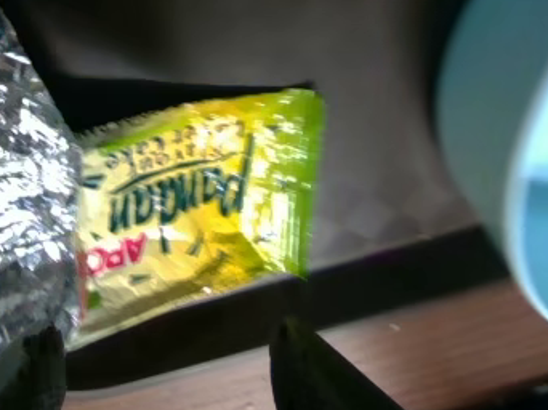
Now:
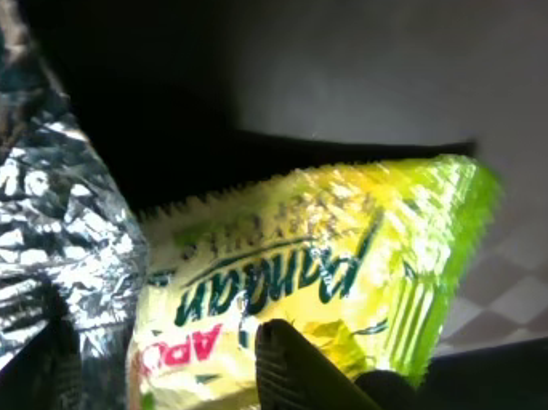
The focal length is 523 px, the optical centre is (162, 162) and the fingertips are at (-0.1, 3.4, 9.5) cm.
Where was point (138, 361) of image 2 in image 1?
[83, 261]
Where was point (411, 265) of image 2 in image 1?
[280, 180]
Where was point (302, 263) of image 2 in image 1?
[201, 182]
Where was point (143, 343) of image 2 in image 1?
[86, 244]
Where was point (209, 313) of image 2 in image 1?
[135, 221]
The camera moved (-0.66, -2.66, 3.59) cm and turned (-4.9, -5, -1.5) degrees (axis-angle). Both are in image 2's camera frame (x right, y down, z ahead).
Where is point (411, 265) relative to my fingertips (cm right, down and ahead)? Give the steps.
Match in image 1: (280, 180)
Lens distortion: small
Without the rotation = (280, 180) rotated by (4.9, 5, 1.5) degrees = (329, 139)
Parallax in y = 139 - 265 = -126 px
Pixels from centre = 139 - 162 = -23 px
Depth = (focal length · move down - pixels from centre · move ahead) / parallax = (523 · (-2.66) - (-23) · 3.59) / (-126) = (-1391.18 - (-82.57)) / (-126) = -1308.61 / (-126) = 10.4 cm
Right of the camera = (x - centre x) · depth / focal length = (411 - 162) · 10.4 / 523 = 5.0 cm
Down from the camera = (y - centre y) · depth / focal length = (265 - 162) · 10.4 / 523 = 2.0 cm
Offset = (right, down, depth) - fingertips = (5.0, 2.0, 10.4) - (-0.1, 3.4, 9.5) = (5.1, -1.4, 0.9) cm
Would the fingertips close on that exact spot? no
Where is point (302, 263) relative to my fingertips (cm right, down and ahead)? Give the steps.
Match in image 1: (201, 182)
Lens distortion: small
Without the rotation = (201, 182) rotated by (4.9, 5, 1.5) degrees = (247, 139)
Parallax in y = 139 - 263 = -124 px
Pixels from centre = 139 - 162 = -23 px
Depth = (focal length · move down - pixels from centre · move ahead) / parallax = (523 · (-2.66) - (-23) · 3.59) / (-124) = (-1391.18 - (-82.57)) / (-124) = -1308.61 / (-124) = 10.6 cm
Right of the camera = (x - centre x) · depth / focal length = (302 - 162) · 10.6 / 523 = 2.8 cm
Down from the camera = (y - centre y) · depth / focal length = (263 - 162) · 10.6 / 523 = 2.0 cm
Offset = (right, down, depth) - fingertips = (2.8, 2.0, 10.6) - (-0.1, 3.4, 9.5) = (2.9, -1.4, 1.1) cm
Would the fingertips close on that exact spot? no
